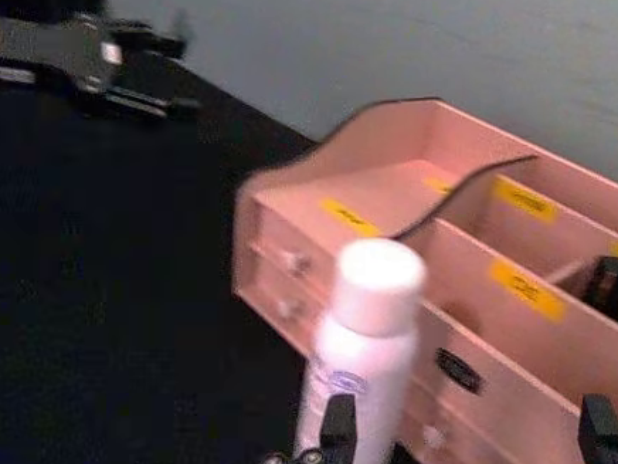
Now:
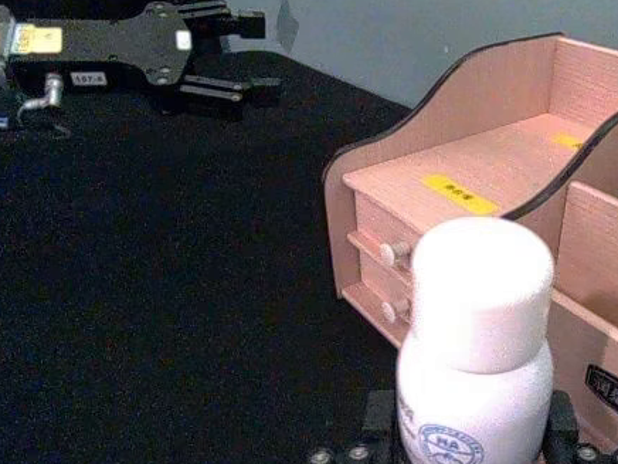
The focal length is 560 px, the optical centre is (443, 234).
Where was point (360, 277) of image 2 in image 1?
[258, 279]
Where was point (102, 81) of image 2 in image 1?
[30, 79]
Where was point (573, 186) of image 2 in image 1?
[438, 222]
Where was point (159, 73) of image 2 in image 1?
[87, 80]
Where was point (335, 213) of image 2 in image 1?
[241, 223]
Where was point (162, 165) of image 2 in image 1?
[50, 158]
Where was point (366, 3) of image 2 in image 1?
[266, 31]
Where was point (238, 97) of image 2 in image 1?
[162, 112]
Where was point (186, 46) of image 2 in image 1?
[114, 59]
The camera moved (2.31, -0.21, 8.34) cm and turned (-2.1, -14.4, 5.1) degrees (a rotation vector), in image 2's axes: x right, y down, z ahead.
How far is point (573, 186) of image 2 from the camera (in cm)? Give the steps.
Same point in image 1: (438, 222)
Lens distortion: small
Without the rotation = (438, 222) rotated by (2.1, 14.4, -5.1) degrees = (579, 195)
Shift in y = 195 - 186 = 9 px, too small to triangulate
Estimated depth ≈ 25.9 cm
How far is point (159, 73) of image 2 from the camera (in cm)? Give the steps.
Same point in image 1: (87, 80)
Lens distortion: small
Without the rotation = (87, 80) rotated by (2.1, 14.4, -5.1) degrees = (247, 100)
Shift in x = 247 - 159 = 88 px
Pixels from centre = 247 - 443 = -196 px
Depth = (focal length × move right - pixels from centre × move ahead) / shift = (560 × 2.31 - (-196) × 8.34) / 88 = (1293.6 - (-1634.64)) / 88 = 2928.24 / 88 = 33.3 cm
